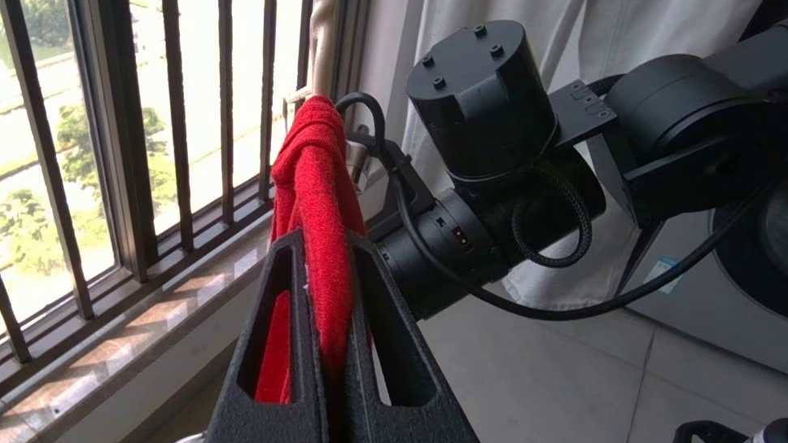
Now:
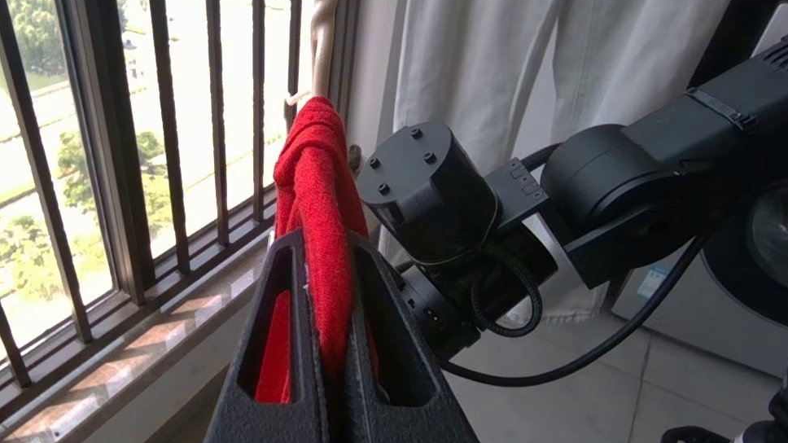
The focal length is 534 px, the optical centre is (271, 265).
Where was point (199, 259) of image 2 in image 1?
[203, 237]
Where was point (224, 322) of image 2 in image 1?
[226, 301]
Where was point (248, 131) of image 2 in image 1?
[257, 106]
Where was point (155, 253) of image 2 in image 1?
[159, 230]
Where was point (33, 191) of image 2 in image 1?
[33, 164]
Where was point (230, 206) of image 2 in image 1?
[236, 183]
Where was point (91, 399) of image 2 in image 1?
[91, 376]
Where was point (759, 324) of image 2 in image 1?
[765, 318]
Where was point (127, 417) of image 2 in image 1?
[127, 395]
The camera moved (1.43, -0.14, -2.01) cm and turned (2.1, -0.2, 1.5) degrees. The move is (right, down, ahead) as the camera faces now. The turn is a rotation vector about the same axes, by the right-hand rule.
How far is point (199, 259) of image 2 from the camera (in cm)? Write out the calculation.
In image 1: (203, 237)
Lens distortion: small
Corrected for the turn = (203, 237) rotated by (-2.1, 0.2, -1.5) degrees = (205, 258)
Parallax in x = 205 - 199 = 6 px, too small to triangulate
Depth ≈ 119.1 cm
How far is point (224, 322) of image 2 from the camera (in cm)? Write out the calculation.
In image 1: (226, 301)
Lens distortion: small
Corrected for the turn = (226, 301) rotated by (-2.1, 0.2, -1.5) degrees = (229, 322)
Parallax in x = 229 - 224 = 5 px, too small to triangulate
Depth ≈ 122.4 cm
